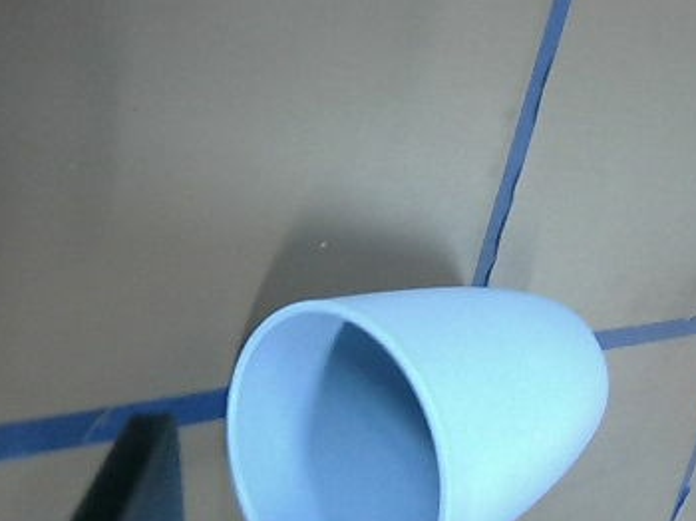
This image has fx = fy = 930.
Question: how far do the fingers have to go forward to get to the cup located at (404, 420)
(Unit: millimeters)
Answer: around 133 mm

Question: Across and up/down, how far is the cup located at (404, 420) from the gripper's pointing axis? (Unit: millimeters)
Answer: left: 9 mm, then down: 60 mm

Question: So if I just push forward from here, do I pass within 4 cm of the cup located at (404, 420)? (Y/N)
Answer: N

